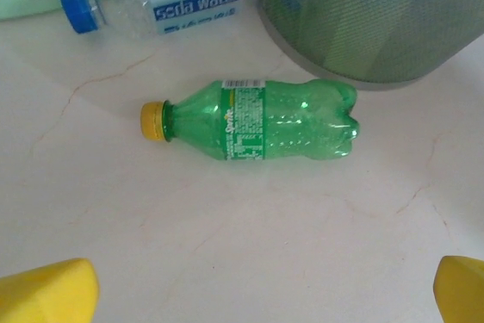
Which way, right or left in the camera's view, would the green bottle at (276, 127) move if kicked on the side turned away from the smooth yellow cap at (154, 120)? left
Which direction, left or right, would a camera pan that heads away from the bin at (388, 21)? left
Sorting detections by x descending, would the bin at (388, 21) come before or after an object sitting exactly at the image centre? before
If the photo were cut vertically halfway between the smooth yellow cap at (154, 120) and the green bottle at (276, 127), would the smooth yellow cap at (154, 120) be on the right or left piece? left
